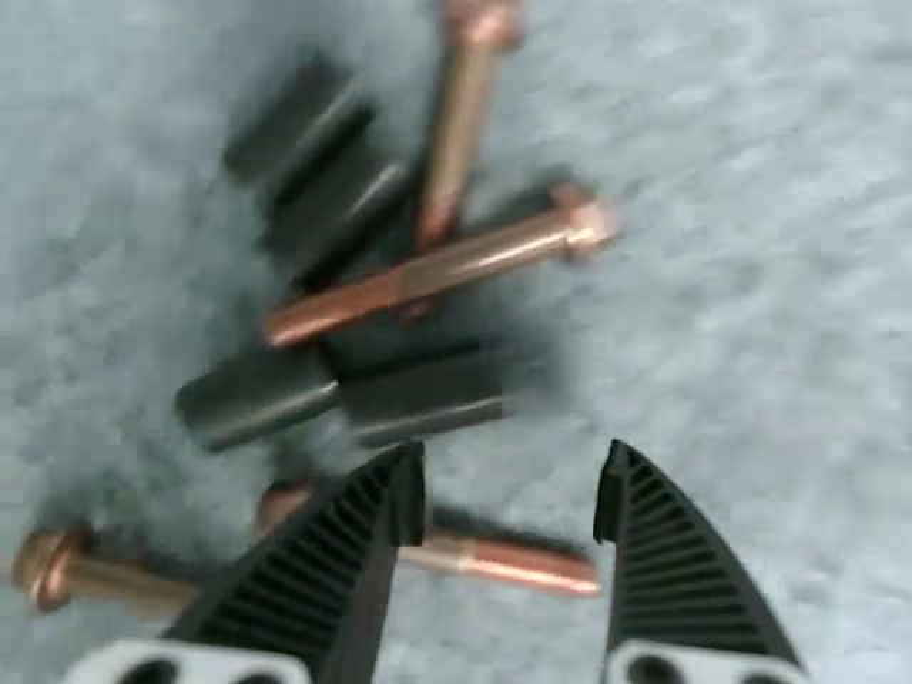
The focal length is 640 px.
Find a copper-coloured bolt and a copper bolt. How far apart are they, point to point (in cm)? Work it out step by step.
Copper-coloured bolt: pixel (54, 570), depth ~ 14.4 cm
Copper bolt: pixel (577, 227), depth ~ 13.0 cm
Offset across the image ~ 13.7 cm
Depth offset = 14.4 - 13.0 = 1.4 cm
Straight-line distance = sqrt(offset across the image**2 + depth offset**2) = sqrt(13.7**2 + 1.4**2) = 13.8 cm
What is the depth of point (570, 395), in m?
0.14
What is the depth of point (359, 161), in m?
0.13
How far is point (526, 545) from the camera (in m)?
0.14
